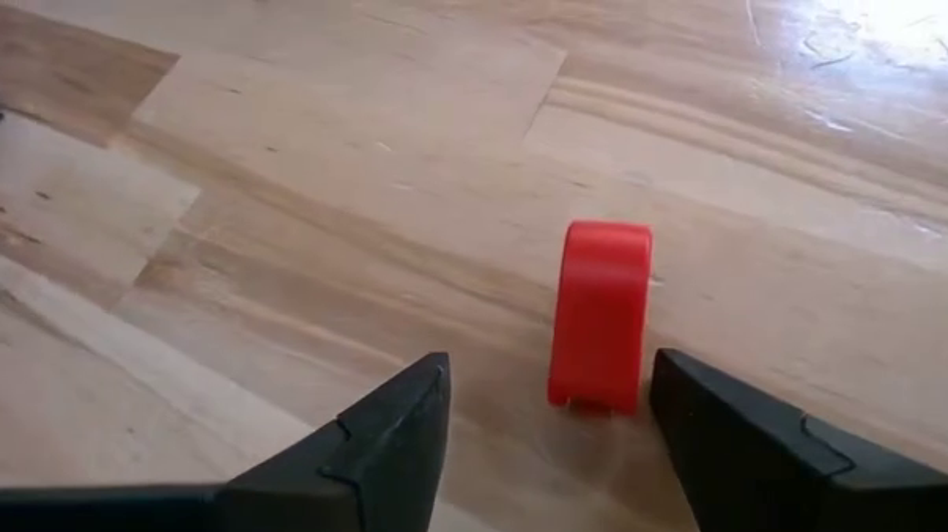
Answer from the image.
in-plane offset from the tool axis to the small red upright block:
Right by 5 millimeters and up by 18 millimeters
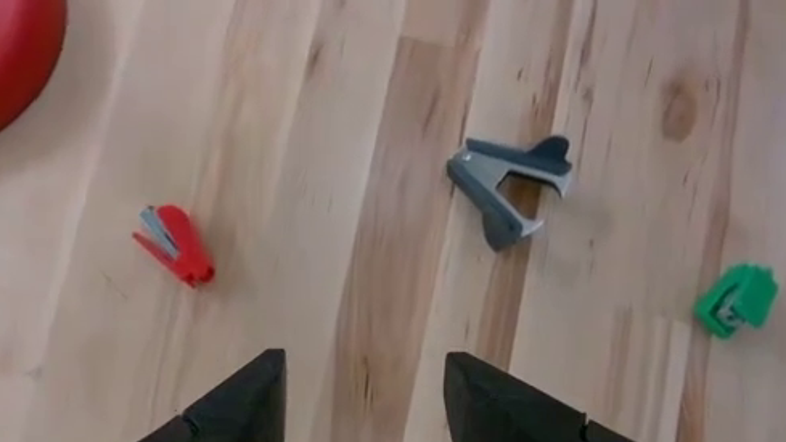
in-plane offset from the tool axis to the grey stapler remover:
Right by 80 millimeters and up by 26 millimeters
